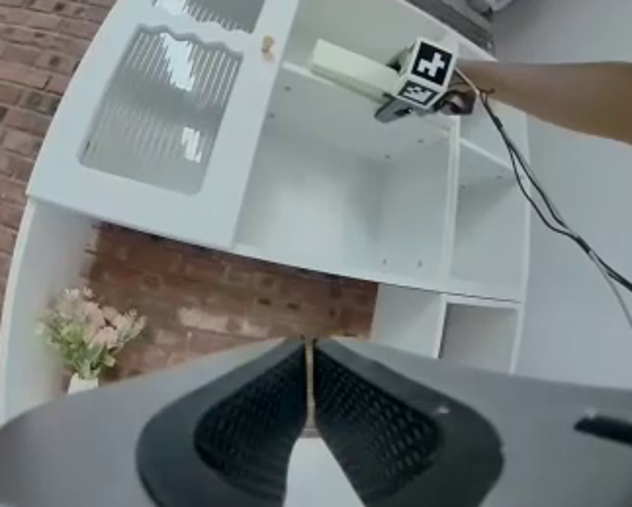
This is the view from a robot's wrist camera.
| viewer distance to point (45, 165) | 12in. |
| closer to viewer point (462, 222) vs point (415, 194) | Point (415, 194). |
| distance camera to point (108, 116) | 13in. |
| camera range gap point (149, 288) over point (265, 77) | 10in. |
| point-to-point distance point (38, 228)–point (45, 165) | 4in. |
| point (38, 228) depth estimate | 13in. |
